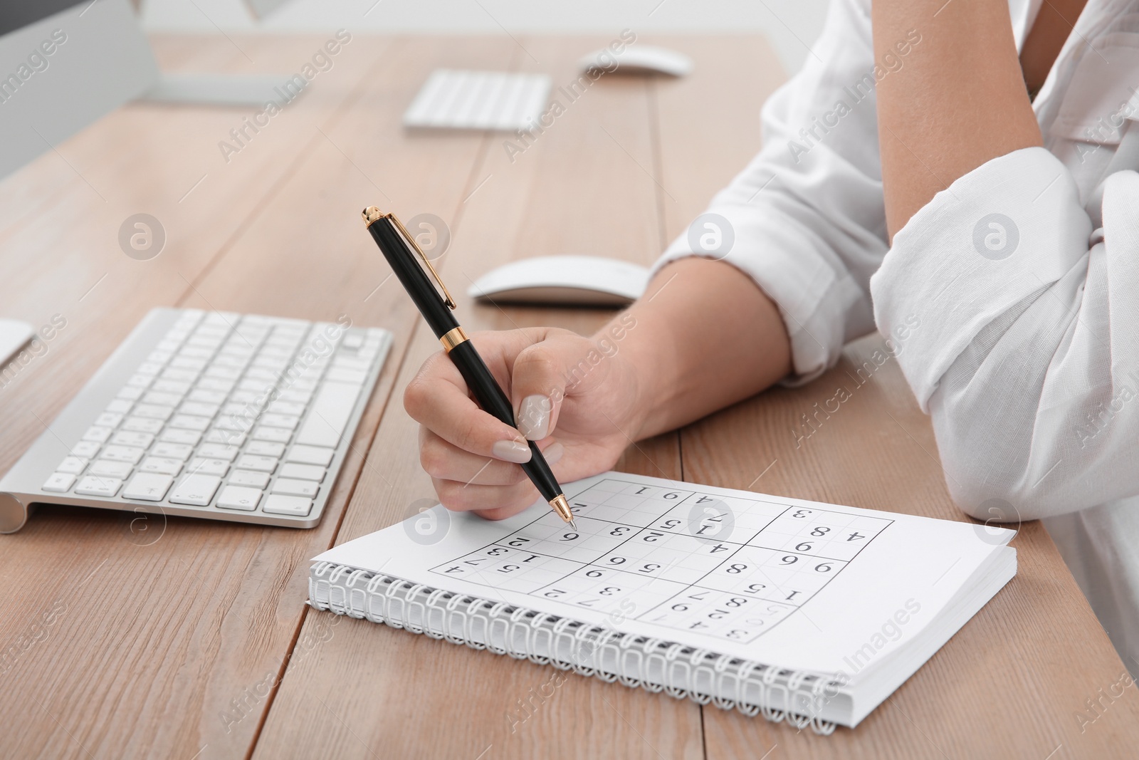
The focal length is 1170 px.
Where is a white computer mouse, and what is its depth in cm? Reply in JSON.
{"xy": [563, 281], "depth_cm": 56.4}
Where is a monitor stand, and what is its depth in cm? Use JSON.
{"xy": [220, 89], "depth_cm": 87.7}
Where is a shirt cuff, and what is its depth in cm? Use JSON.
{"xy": [977, 260], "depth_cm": 41.3}
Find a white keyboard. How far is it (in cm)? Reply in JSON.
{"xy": [478, 100], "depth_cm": 84.8}
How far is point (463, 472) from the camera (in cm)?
40.4
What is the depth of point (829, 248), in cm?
51.3
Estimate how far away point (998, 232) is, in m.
0.41
